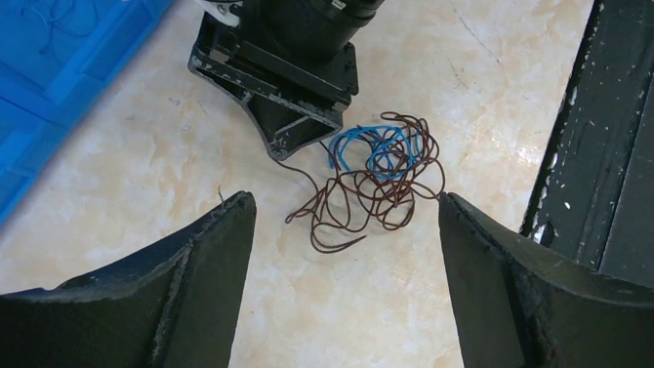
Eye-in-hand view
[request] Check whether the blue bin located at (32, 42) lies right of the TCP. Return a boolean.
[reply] False
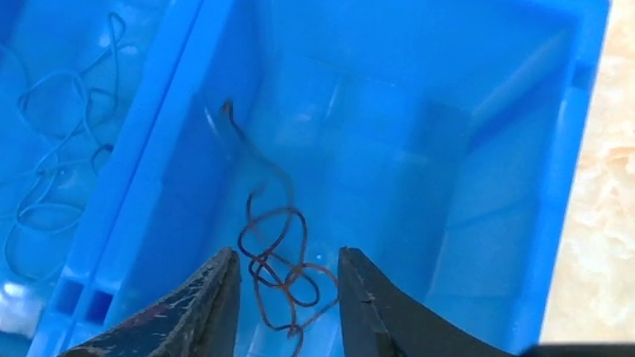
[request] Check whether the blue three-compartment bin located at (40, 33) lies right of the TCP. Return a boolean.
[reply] False
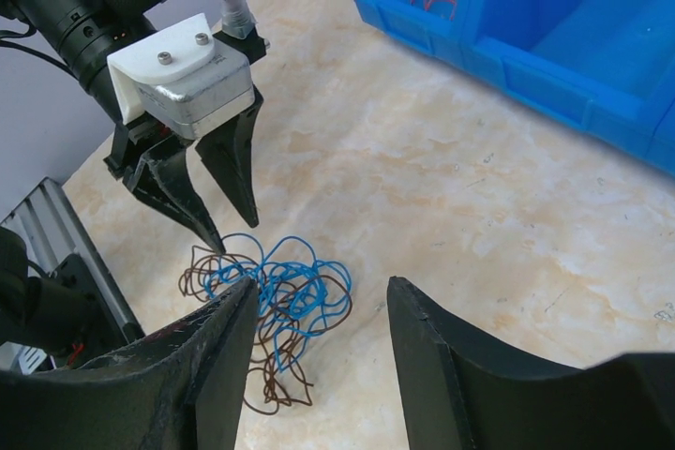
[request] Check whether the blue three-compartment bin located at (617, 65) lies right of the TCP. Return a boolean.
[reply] True
